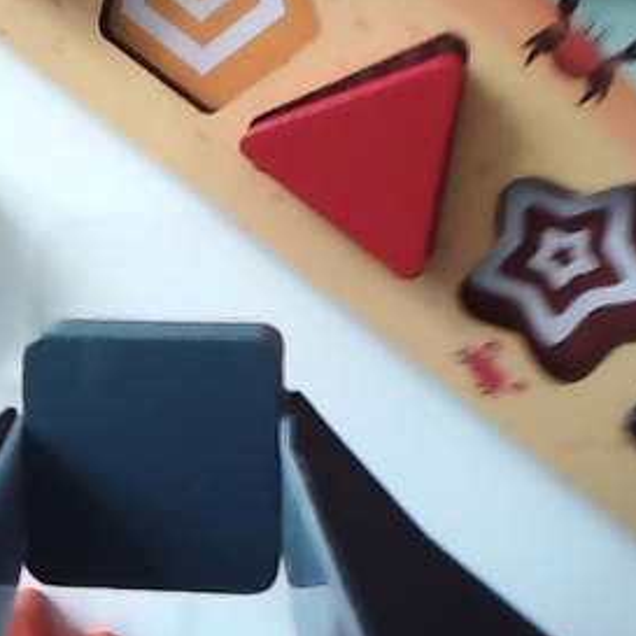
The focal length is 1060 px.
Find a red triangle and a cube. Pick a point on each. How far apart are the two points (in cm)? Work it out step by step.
Red triangle: at (371, 147), depth ≈ 16.6 cm
Cube: at (157, 457), depth ≈ 11.1 cm
Gap across the image ≈ 4.9 cm
Depth gap = 16.6 - 11.1 = 5.5 cm
Total distance = sqrt(gap across the image^2 + depth gap^2) = sqrt(4.9^2 + 5.5^2) = 7.4 cm
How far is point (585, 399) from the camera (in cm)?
18.0
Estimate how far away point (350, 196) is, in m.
0.169
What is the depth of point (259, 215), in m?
0.183
